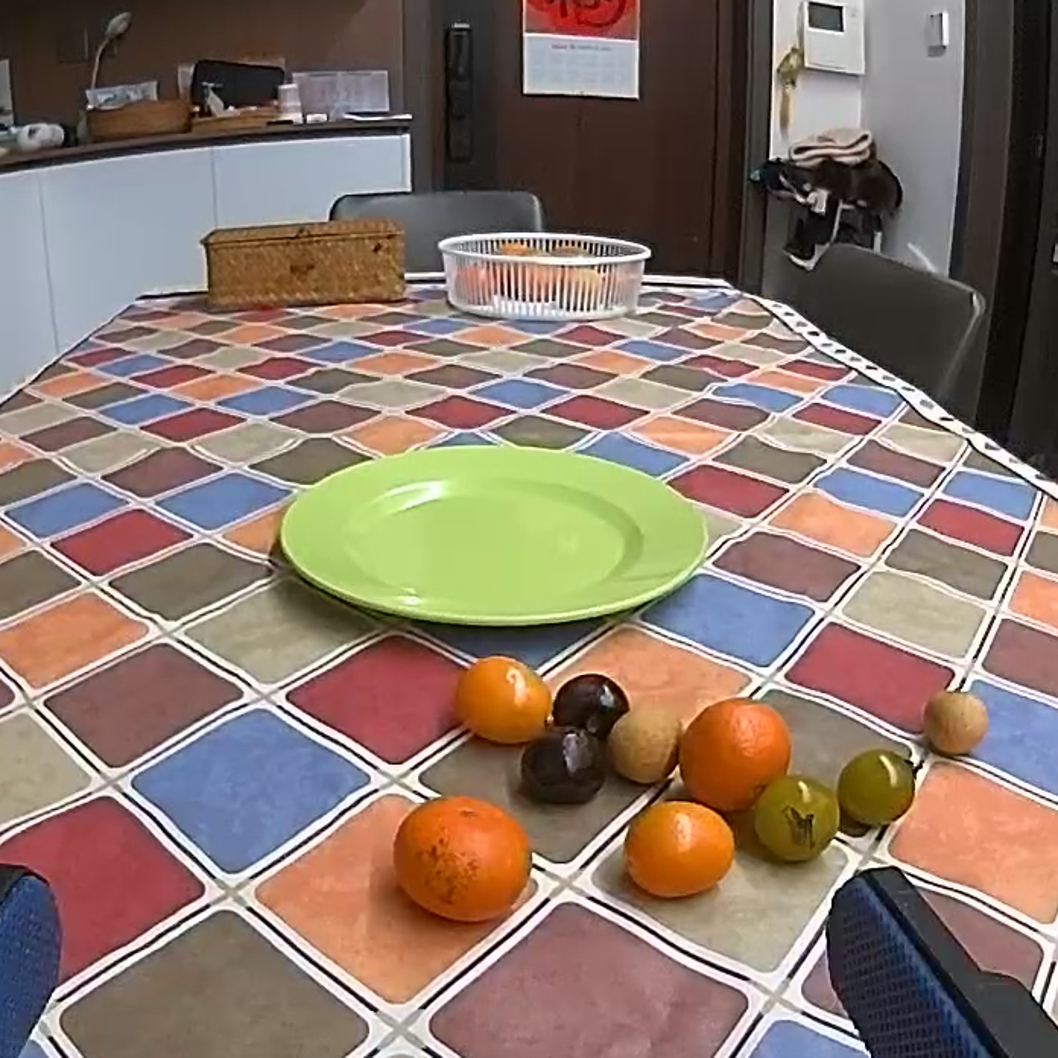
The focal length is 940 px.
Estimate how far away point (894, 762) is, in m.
0.297
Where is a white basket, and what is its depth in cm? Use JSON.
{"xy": [517, 277], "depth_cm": 100.3}
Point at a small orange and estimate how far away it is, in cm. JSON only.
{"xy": [738, 744], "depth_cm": 29.5}
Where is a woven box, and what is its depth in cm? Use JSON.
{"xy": [341, 257], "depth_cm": 110.9}
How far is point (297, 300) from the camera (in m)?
1.126
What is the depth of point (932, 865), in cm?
28.2
